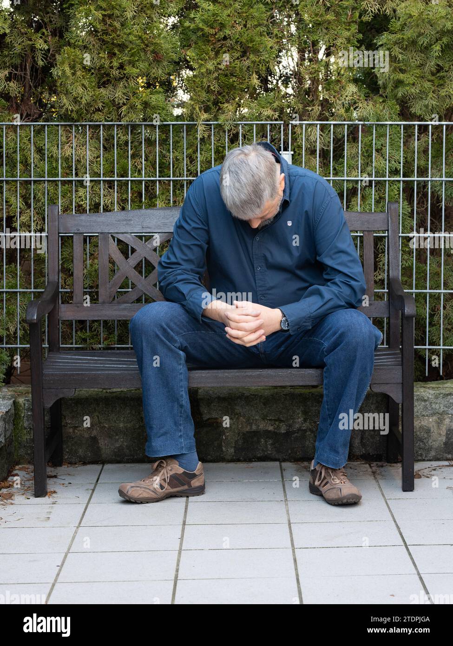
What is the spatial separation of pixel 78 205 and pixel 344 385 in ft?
6.05

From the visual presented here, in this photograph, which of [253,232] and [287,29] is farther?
[287,29]

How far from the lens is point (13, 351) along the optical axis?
14.0ft

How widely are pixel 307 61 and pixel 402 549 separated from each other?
266 cm

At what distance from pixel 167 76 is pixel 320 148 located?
93 cm

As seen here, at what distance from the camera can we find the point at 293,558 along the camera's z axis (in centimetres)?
273

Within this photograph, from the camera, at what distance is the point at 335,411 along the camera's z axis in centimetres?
328

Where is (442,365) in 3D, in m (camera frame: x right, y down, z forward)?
(1.20, 0.24, 4.35)

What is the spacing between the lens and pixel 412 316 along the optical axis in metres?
3.32

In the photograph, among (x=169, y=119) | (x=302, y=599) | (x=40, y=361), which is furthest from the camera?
(x=169, y=119)

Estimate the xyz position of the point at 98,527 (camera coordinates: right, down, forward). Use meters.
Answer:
(-0.50, 0.81, 3.08)

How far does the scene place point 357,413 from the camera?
12.9 ft

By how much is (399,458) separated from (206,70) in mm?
2247

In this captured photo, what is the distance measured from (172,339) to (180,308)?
17cm

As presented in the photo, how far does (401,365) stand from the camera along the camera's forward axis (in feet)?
11.0

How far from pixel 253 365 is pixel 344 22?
2012 millimetres

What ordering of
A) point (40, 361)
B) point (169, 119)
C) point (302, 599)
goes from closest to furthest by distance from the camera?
point (302, 599) < point (40, 361) < point (169, 119)

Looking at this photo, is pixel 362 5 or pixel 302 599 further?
pixel 362 5

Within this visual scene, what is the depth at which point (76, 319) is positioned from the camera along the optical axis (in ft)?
12.6

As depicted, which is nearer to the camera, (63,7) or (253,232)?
(253,232)

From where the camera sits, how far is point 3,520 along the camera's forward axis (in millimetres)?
3197

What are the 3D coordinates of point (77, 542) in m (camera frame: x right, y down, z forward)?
(-0.56, 0.82, 2.94)

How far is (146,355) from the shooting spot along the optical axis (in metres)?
3.28
